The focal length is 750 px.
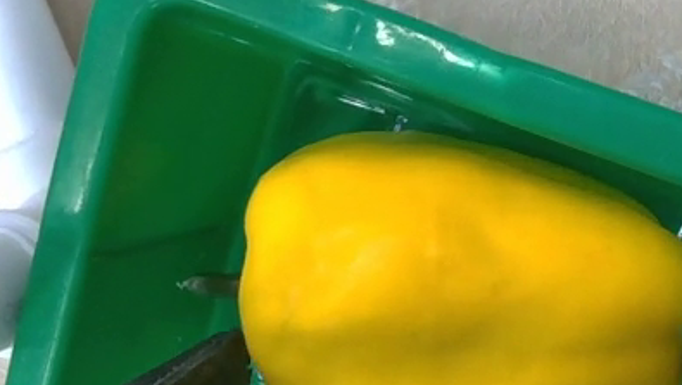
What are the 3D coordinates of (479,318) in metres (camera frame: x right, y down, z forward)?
(0.023, 0.021, 0.123)

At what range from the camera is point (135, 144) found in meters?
0.155

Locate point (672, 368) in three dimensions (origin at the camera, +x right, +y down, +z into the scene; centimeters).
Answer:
(6.4, 3.4, 13.5)

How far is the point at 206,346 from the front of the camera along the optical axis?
0.470 feet

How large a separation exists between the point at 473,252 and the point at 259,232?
0.127 feet

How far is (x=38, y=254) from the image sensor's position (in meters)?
0.156

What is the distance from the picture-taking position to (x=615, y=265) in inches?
4.90

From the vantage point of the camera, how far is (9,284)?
0.161 metres

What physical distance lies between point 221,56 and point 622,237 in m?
0.091

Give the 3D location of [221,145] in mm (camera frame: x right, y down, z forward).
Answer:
(-27, -11, 183)

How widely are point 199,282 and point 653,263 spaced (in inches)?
4.30

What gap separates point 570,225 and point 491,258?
0.052 ft

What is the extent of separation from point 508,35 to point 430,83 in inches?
2.54

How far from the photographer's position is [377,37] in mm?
131

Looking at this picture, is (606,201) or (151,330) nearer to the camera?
(606,201)

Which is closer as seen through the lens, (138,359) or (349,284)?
(349,284)

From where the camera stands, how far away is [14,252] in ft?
0.545

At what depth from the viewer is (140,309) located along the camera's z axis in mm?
176

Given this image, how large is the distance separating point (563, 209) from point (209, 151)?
87 millimetres

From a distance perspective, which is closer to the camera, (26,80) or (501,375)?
(501,375)

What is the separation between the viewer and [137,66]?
147mm
